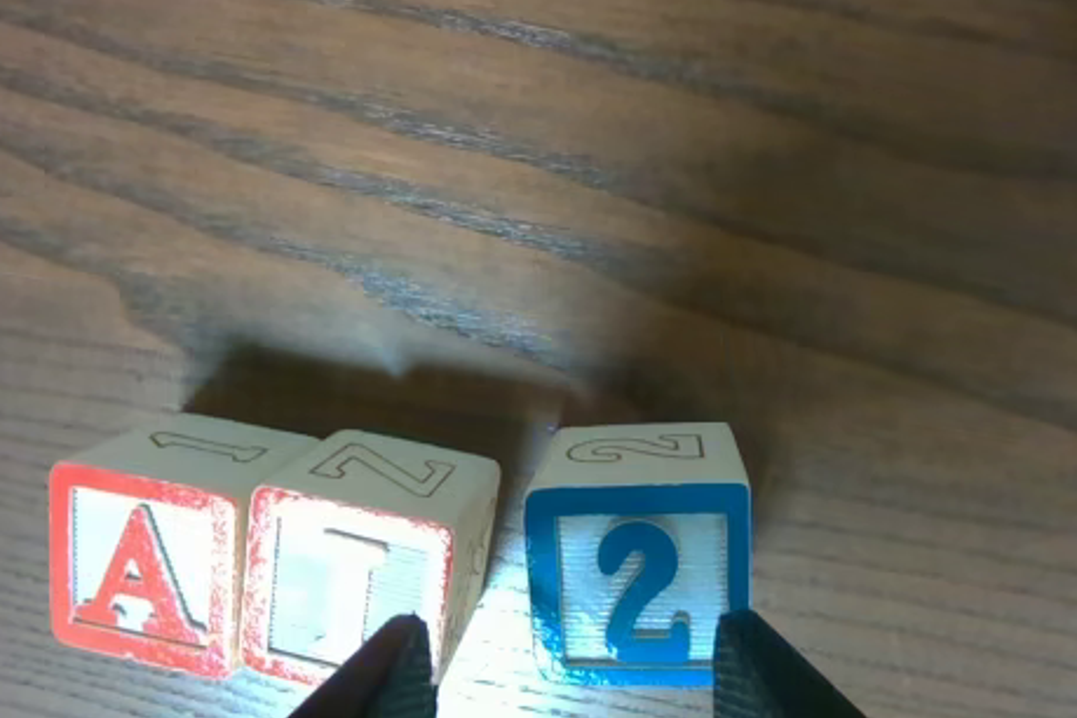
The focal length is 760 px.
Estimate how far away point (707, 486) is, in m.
0.100
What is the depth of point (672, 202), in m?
0.120
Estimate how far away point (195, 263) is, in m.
0.132
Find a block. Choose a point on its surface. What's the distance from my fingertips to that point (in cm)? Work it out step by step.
Where the fingertips would meet: at (561, 670), depth ≈ 9.5 cm
Block: at (641, 500), depth ≈ 10.0 cm
Forward = object depth − fingertip depth = 10.0 − 9.5 = 0.5 cm
Right of the fingertips ≈ 1.1 cm
Down from the fingertips ≈ -2.0 cm
Distance = √(forward² + right² + down²) = √(0.5² + 1.1² + (-2.0)²) = 2.3 cm
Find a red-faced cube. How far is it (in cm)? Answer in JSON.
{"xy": [369, 545], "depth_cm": 10.4}
